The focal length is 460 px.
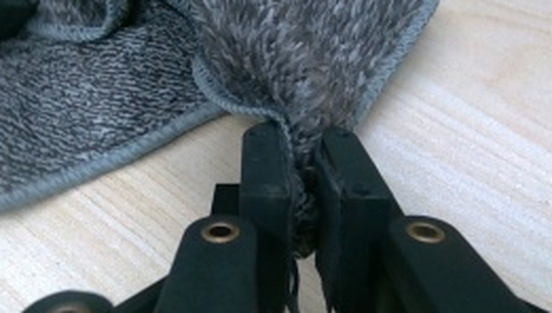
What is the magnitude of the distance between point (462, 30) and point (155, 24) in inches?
4.15

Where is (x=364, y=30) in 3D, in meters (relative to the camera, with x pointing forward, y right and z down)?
(0.137, 0.026, -0.038)

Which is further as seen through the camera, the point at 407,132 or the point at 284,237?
the point at 407,132

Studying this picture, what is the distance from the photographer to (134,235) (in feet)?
0.441

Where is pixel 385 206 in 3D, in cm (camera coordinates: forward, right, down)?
(7.4, 1.7, 0.8)

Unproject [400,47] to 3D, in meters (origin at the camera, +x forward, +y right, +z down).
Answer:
(0.136, 0.037, -0.032)

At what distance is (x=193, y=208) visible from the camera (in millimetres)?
137

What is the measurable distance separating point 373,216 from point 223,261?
0.026m

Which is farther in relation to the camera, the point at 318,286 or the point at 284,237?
the point at 318,286

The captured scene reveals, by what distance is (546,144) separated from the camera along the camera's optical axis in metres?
0.140

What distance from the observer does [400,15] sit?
0.139 metres

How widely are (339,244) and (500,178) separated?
82 mm

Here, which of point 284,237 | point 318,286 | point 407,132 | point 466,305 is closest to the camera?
point 466,305

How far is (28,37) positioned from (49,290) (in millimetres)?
87

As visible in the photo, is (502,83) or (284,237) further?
(502,83)

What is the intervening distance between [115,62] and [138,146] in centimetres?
3.4

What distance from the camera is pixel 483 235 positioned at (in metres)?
0.130

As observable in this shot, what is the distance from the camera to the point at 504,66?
0.497 ft

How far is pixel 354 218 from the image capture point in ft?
0.245

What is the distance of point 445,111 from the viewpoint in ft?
0.479

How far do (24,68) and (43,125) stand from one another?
0.028 m

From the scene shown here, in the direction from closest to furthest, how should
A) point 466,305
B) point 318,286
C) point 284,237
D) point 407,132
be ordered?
point 466,305
point 284,237
point 318,286
point 407,132

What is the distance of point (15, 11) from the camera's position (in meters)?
0.142
